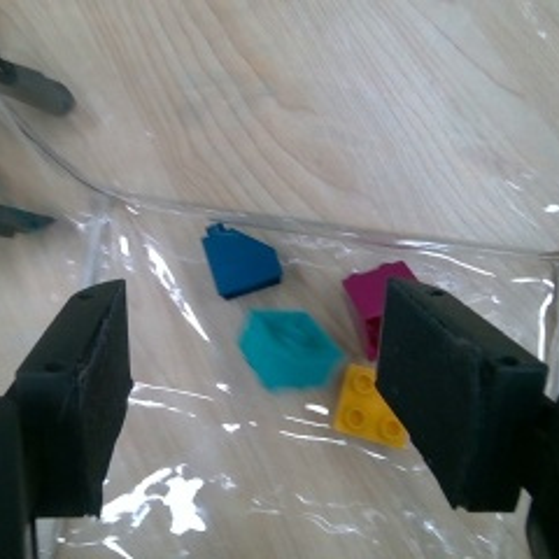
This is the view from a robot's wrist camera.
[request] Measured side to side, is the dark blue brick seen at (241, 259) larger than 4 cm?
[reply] no
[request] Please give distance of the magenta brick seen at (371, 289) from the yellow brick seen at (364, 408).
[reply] The distance is about 5.4 cm.
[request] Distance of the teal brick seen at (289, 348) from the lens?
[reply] 23.8 cm.
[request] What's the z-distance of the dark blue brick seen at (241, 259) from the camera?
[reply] Somewhere near 23.3 cm.
